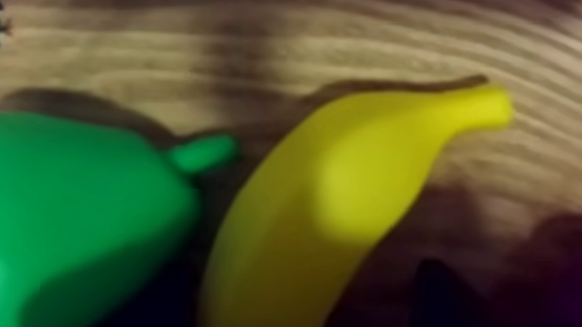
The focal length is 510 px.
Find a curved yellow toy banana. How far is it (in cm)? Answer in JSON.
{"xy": [329, 212], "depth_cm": 10.3}
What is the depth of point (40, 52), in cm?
12.4
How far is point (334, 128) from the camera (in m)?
0.108
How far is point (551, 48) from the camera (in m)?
0.124
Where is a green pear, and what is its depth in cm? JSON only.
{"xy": [31, 238], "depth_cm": 9.0}
